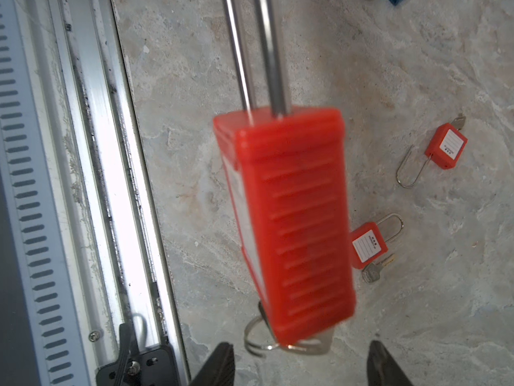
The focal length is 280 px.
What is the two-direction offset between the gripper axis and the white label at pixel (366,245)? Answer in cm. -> 9.4cm to the right / 11.4cm down.
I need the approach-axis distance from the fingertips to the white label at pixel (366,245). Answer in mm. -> 221mm.
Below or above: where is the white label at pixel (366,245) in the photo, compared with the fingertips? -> Above.
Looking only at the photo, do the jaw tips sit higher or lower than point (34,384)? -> Higher.
